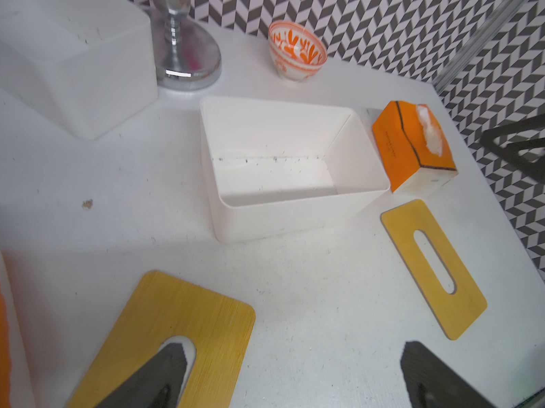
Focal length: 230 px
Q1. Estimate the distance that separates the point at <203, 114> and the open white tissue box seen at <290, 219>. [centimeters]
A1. 14.9 cm

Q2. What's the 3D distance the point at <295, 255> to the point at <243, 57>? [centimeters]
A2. 39.6 cm

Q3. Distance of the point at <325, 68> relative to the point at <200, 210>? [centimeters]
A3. 46.9 cm

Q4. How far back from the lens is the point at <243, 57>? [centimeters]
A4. 48.6 cm

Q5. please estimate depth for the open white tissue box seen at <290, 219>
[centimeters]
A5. 27.5 cm

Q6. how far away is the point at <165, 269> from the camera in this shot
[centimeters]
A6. 25.6 cm

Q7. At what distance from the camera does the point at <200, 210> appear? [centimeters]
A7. 30.1 cm

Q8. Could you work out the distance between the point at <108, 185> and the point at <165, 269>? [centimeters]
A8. 12.0 cm

